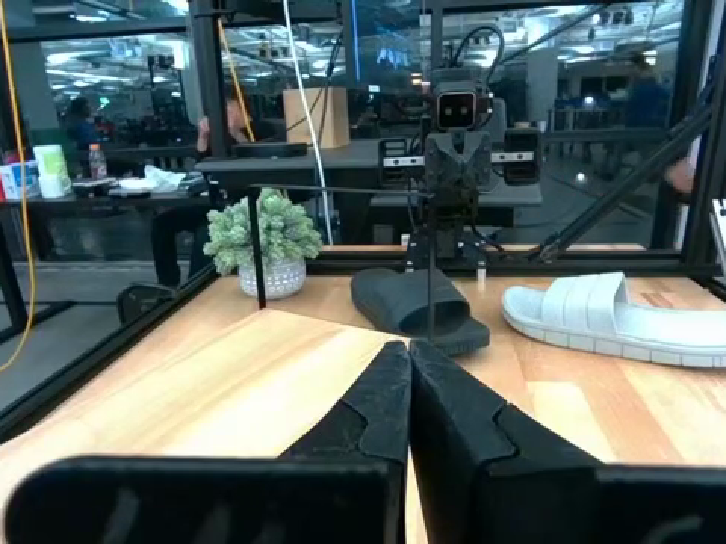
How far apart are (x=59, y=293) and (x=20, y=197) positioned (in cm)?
128.9

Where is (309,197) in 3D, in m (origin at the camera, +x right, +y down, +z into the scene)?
(-0.120, -0.168, 1.100)

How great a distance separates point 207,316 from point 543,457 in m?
0.616

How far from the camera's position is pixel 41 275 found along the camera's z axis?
3546mm

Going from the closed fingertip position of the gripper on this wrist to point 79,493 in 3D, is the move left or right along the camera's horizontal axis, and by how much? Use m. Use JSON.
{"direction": "left", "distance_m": 0.030}

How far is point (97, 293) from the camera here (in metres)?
3.154

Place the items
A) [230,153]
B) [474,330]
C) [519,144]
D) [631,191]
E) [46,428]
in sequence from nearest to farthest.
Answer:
[46,428] → [474,330] → [519,144] → [631,191] → [230,153]

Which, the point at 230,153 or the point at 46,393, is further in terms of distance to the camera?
the point at 230,153

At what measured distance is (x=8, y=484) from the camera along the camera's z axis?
0.970 ft

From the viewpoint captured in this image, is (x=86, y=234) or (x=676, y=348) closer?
(x=676, y=348)

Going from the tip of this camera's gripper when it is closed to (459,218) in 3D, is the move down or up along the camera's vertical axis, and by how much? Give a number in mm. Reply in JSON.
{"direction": "up", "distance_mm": 100}

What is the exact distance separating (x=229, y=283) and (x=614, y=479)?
75.3 cm

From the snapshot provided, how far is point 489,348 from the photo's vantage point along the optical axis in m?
0.525

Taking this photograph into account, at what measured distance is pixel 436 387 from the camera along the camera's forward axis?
0.078 meters

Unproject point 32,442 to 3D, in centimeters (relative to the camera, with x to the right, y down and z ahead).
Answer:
(-23.0, 11.9, 33.7)

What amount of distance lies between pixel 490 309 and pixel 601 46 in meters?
3.152

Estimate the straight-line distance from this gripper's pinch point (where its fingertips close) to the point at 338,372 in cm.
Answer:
30.5

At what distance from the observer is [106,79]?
131.11 inches

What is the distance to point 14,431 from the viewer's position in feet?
1.308

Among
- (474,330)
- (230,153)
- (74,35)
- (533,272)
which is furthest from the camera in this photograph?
(74,35)

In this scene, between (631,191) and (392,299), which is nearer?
(392,299)

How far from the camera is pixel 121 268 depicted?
11.791ft

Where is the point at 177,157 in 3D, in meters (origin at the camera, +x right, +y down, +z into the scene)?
(-1.012, -0.624, 2.670)

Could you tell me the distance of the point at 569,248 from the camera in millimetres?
786

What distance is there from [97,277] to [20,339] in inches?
37.65

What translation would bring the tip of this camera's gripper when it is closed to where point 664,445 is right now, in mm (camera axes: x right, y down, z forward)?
(217, 110, 254)

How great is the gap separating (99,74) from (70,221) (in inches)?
41.52
